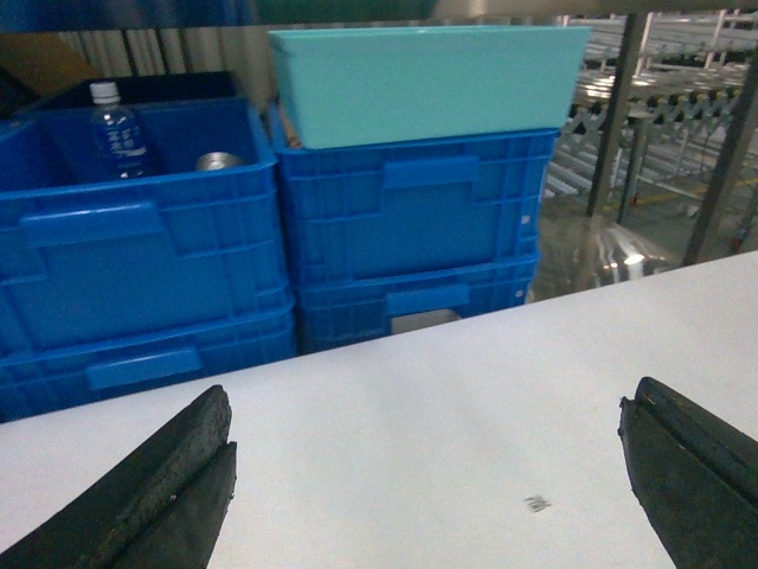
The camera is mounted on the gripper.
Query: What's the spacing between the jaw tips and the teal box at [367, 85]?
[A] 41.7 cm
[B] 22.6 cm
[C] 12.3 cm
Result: A
